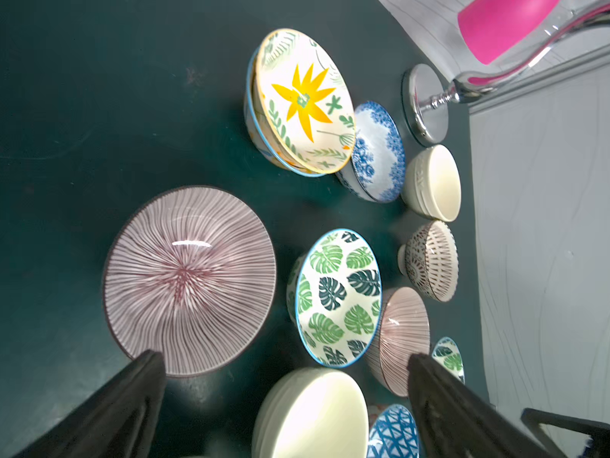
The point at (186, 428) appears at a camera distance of 200 millimeters.
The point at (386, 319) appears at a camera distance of 353 millimeters.
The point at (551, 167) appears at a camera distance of 616 millimeters.
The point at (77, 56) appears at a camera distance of 167 millimeters.
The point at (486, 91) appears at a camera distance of 440 millimeters.
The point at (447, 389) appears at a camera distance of 78 millimeters.
